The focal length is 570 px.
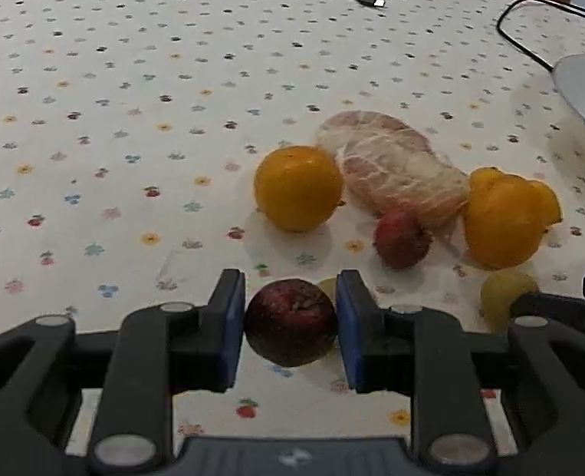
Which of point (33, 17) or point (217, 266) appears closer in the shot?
point (217, 266)

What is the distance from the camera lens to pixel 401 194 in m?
0.257

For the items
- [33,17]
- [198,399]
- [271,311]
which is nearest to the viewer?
[271,311]

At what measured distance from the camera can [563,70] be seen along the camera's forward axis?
1.196 feet

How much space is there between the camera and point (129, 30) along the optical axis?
0.391m

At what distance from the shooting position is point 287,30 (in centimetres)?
42.3

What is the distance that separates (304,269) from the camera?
24.0cm

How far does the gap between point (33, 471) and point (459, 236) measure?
0.789ft

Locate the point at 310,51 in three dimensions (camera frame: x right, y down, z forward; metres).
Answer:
(0.013, -0.134, 0.398)

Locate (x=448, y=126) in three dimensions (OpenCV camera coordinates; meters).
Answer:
(0.099, -0.069, 0.349)

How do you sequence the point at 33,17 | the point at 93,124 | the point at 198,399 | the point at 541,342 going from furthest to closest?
1. the point at 33,17
2. the point at 93,124
3. the point at 198,399
4. the point at 541,342

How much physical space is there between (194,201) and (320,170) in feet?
0.201

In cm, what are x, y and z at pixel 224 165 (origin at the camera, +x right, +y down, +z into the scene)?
(-3.4, -3.6, 28.5)

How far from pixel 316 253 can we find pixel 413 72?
209 mm

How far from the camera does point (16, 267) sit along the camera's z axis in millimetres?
214

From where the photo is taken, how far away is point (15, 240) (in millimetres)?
224

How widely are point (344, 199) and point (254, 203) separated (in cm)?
4.5

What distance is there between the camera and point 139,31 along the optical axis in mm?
390

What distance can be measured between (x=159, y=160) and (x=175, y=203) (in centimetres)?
3.3

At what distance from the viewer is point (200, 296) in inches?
8.70

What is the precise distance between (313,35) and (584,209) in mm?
241

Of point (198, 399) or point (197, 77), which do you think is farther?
point (197, 77)

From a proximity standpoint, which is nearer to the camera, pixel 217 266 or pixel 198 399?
pixel 198 399
